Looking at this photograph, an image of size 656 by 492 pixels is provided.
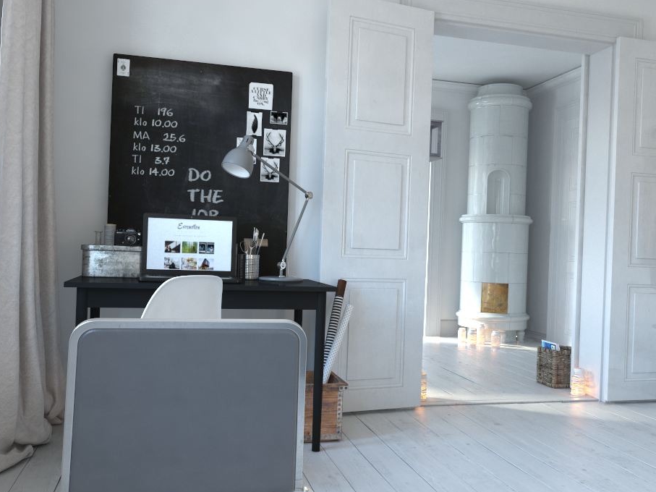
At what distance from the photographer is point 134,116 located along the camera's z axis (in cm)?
339

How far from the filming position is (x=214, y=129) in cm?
349

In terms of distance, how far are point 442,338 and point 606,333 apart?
2866 mm

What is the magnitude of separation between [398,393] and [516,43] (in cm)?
238

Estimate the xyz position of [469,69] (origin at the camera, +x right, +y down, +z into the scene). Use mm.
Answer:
(1451, -1809, 6546)

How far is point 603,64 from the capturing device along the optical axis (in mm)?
4229

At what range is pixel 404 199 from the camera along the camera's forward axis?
3.72 metres

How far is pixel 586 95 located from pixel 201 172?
8.94 ft

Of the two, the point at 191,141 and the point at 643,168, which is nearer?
the point at 191,141

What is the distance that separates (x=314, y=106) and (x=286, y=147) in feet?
1.01

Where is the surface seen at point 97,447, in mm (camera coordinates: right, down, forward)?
(-421, 368, 1177)

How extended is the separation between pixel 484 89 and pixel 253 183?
13.7 ft

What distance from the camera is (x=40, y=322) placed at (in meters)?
2.89

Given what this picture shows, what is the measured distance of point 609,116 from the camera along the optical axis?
4156 mm

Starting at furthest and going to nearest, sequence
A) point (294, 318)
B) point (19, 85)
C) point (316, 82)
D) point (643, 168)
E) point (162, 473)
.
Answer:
point (643, 168)
point (316, 82)
point (294, 318)
point (19, 85)
point (162, 473)

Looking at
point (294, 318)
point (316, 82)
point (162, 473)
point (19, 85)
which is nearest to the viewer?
point (162, 473)

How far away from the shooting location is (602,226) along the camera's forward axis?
4.18m

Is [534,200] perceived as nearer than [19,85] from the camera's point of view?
No

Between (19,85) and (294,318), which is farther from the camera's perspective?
(294,318)

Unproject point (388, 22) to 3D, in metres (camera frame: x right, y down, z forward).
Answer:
(0.34, -1.27, 3.65)

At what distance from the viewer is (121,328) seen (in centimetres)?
114

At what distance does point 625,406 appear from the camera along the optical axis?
4.03 m

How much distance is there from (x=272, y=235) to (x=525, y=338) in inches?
174
